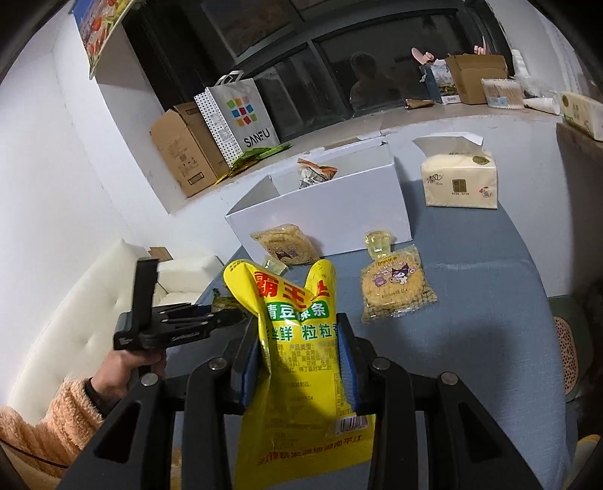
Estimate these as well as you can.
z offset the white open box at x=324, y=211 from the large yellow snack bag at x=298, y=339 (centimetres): 22.4
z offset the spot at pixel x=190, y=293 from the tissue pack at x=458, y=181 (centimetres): 81.0
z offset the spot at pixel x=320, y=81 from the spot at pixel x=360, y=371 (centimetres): 74.0
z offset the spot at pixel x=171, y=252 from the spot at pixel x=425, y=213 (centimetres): 80.4
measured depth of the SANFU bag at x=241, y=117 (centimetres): 86.6
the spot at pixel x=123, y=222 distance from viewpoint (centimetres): 115.8
